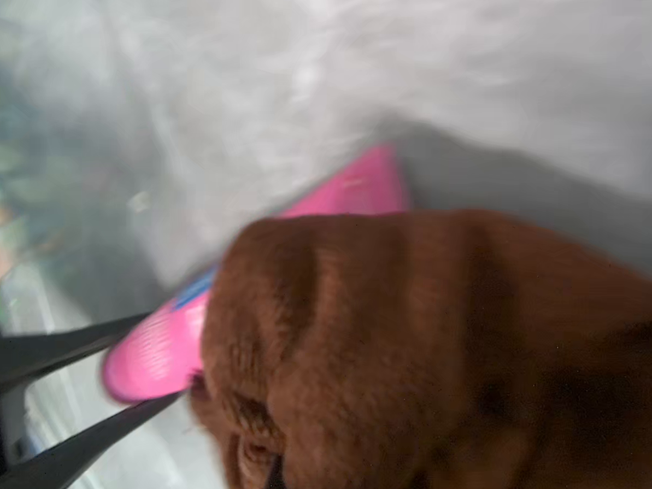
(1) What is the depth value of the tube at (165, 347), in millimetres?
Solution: 137 mm
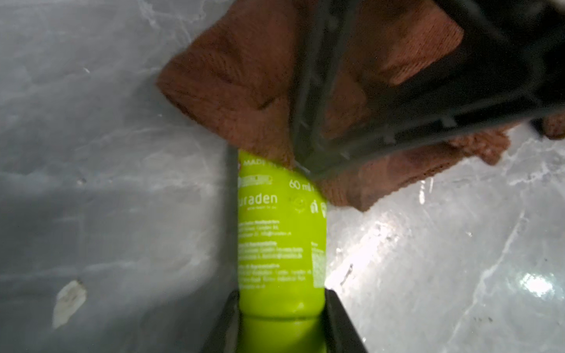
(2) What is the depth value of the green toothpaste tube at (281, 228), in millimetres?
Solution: 89 mm
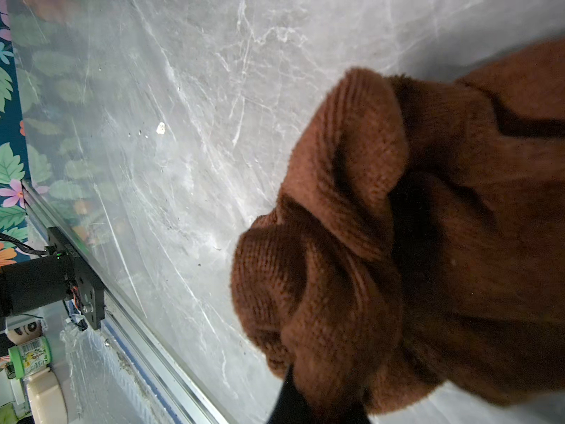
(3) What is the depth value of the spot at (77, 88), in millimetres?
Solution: 305 mm
